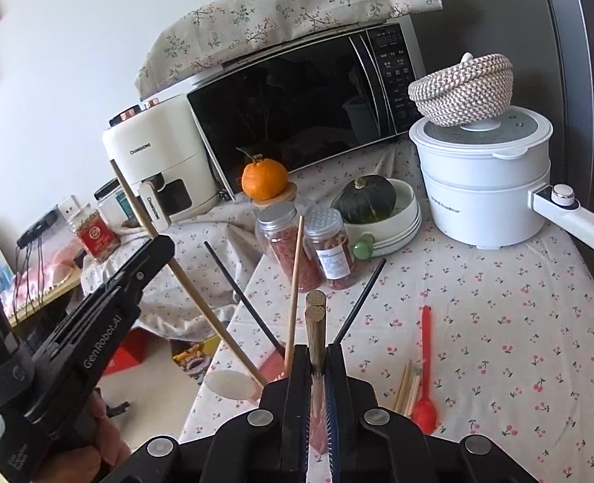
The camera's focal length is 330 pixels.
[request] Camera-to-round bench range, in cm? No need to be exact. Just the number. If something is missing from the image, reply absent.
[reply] absent
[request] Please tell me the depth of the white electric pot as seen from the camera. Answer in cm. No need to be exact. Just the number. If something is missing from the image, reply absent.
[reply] 38
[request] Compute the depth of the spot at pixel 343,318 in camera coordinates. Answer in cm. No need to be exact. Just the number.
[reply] 46
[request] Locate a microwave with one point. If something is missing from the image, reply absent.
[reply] 296,95
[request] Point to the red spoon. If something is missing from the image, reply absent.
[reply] 424,375
